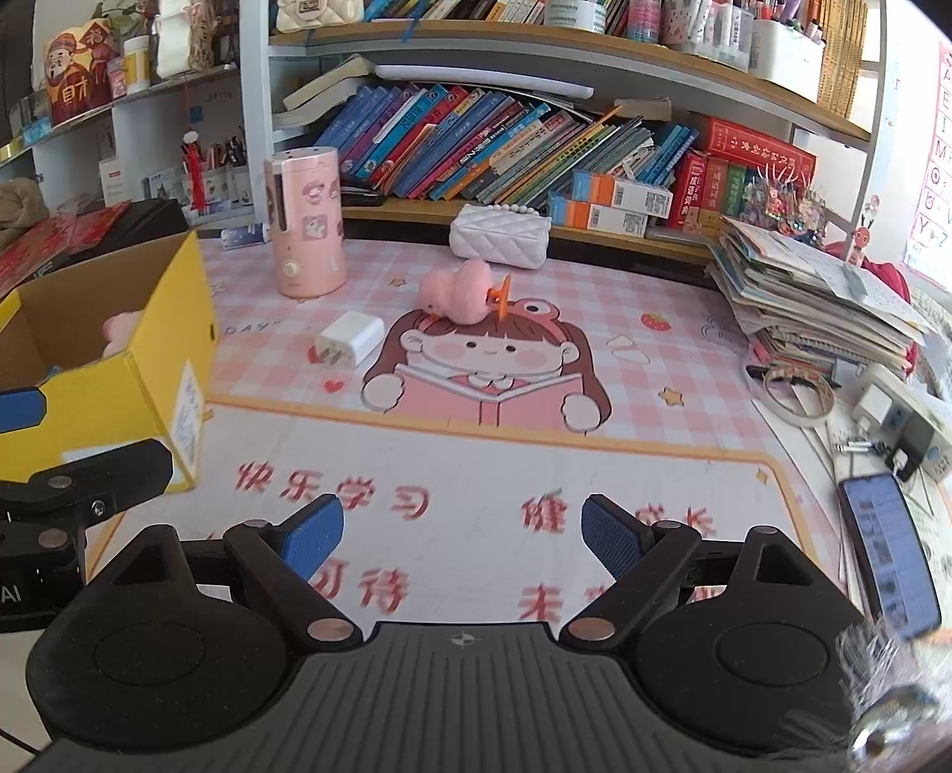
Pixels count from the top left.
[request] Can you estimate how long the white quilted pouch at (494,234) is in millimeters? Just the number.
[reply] 123
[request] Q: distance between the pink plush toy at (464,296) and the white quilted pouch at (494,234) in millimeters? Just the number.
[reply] 158
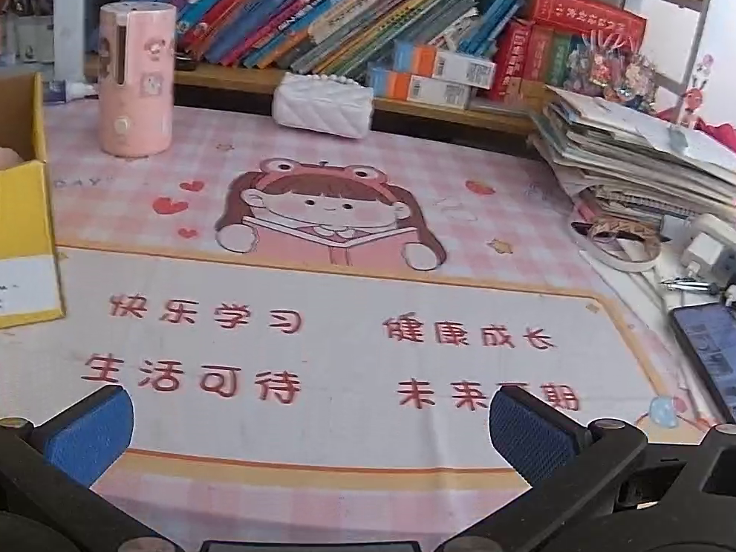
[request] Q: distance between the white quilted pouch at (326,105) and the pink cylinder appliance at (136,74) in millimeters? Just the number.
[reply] 245
